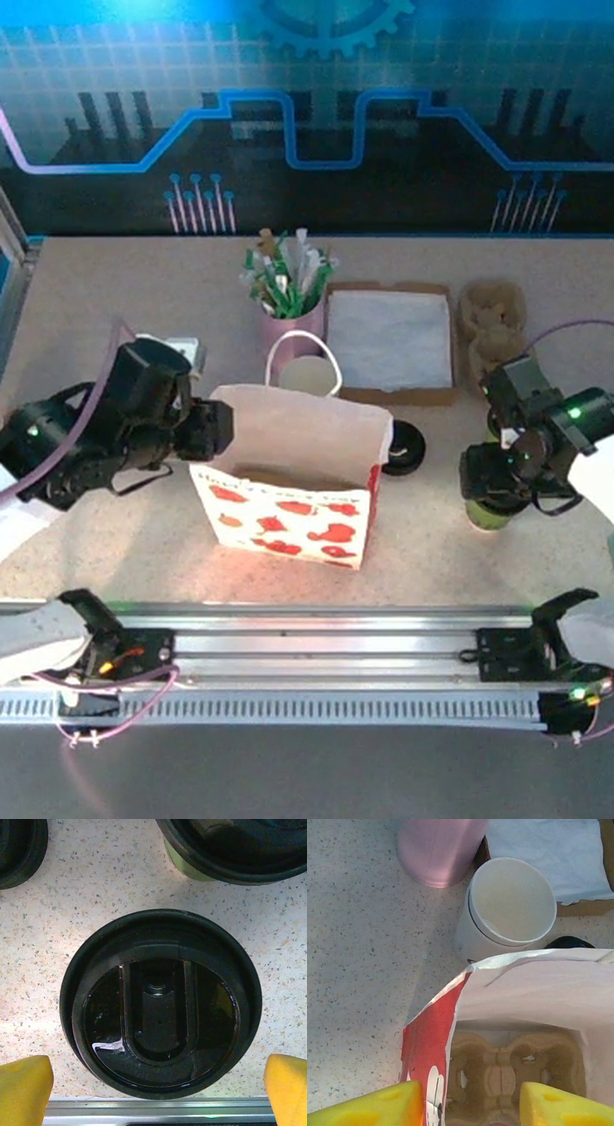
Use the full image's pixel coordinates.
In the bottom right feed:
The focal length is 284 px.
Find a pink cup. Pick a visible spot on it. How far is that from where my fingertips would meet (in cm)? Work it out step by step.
Where the fingertips would meet: at (471, 1096), depth ≈ 9.3 cm
Pink cup: at (442, 849), depth ≈ 31.3 cm
Forward = object depth − fingertip depth = 31.3 − 9.3 = 22.0 cm
Right of the fingertips ≈ -2.9 cm
Down from the fingertips ≈ -19.4 cm
Total distance = √(forward² + right² + down²) = √(22.0² + (-2.9)² + (-19.4)²) = 29.5 cm
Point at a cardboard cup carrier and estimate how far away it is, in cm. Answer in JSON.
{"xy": [515, 1074], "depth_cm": 33.0}
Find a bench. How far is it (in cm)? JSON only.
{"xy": [322, 964], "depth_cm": 32.6}
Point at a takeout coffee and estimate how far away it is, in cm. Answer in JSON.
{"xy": [510, 910], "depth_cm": 27.2}
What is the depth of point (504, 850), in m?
0.396
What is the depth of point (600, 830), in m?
0.440
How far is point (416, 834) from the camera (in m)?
0.304
